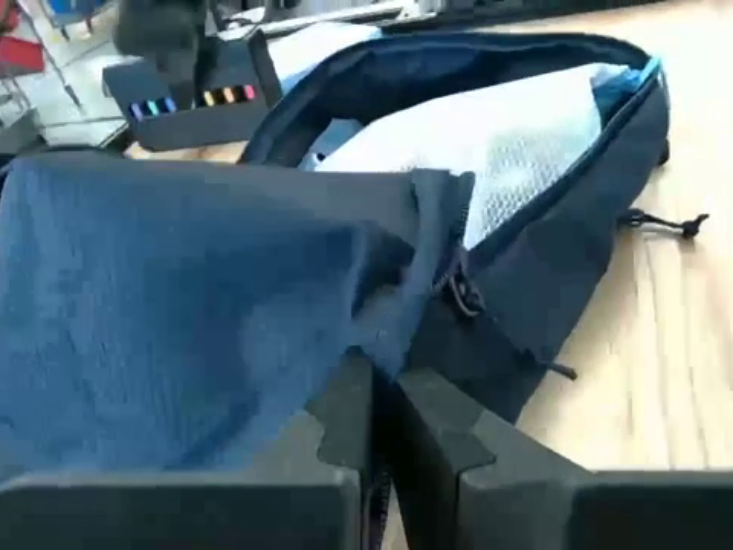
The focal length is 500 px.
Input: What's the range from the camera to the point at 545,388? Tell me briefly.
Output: I'd say 23.6 cm.
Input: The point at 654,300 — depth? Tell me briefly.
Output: It's about 26.2 cm away.
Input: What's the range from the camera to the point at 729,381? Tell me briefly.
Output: About 22.2 cm from the camera.
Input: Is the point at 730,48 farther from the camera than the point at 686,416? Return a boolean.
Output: True
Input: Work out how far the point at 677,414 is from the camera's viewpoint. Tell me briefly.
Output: Around 21.5 cm.
